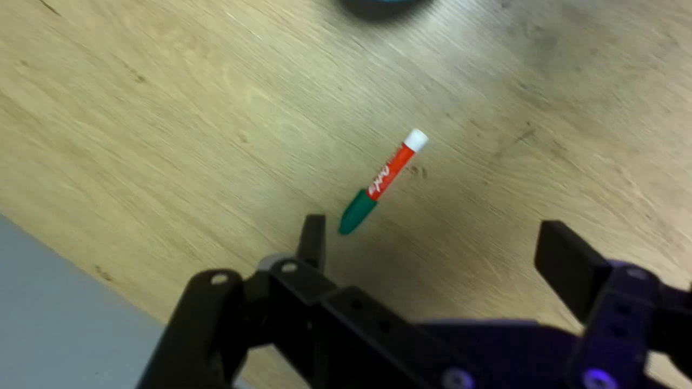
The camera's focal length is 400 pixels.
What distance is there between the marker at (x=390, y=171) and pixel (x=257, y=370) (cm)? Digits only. 30.1
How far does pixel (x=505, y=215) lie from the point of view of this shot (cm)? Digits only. 38.7
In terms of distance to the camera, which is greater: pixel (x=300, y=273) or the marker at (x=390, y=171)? marker at (x=390, y=171)
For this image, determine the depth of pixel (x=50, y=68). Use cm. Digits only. 40.9
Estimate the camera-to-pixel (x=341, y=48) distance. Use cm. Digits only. 36.4
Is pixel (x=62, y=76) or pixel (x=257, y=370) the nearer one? pixel (x=62, y=76)
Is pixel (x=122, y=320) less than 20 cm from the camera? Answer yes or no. no
